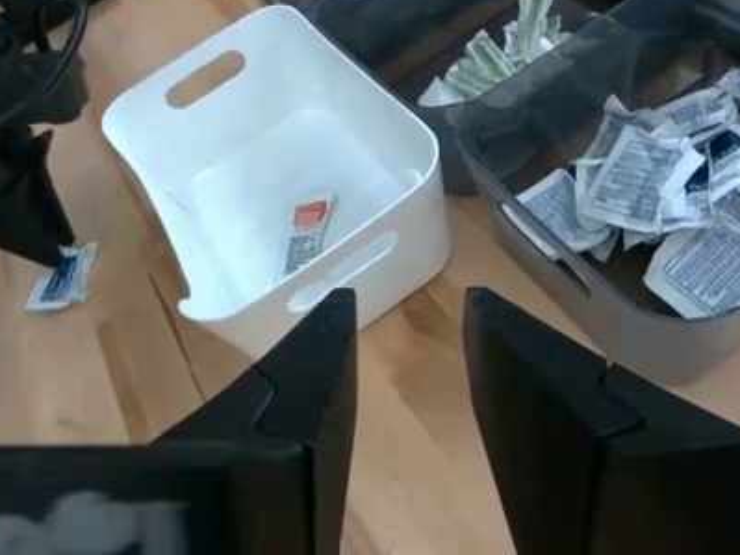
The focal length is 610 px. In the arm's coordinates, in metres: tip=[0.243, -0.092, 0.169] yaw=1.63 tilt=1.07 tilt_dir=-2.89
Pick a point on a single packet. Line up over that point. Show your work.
Single packet: at (308, 234)
Where the gripper would land: (541, 531)
Offset right in the picture ~ -0.105 m
Offset up in the picture ~ 0.162 m
Picture right, in the arm's axes = (cos(yaw), sin(yaw)) = (cos(1.63), sin(1.63)) = (-0.059, 0.998)
Picture up, in the arm's axes = (-sin(yaw), cos(yaw)) = (-0.998, -0.059)
Move = offset right * picture right + offset up * picture up = -0.105 * (-0.059, 0.998) + 0.162 * (-0.998, -0.059) = (-0.155, -0.114) m
Target = tip + move = (0.243, -0.092) + (-0.155, -0.114) = (0.088, -0.206) m
Distance to move = sqrt((-0.155)**2 + (-0.114)**2) = 0.192 m
Lined up before the move (within 0.02 m)? 0.192 >= 0.02, so no
